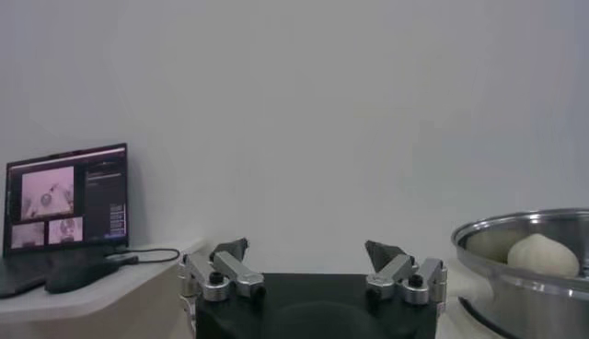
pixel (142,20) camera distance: 783 mm
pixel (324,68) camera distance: 688 mm
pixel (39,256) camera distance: 724 mm
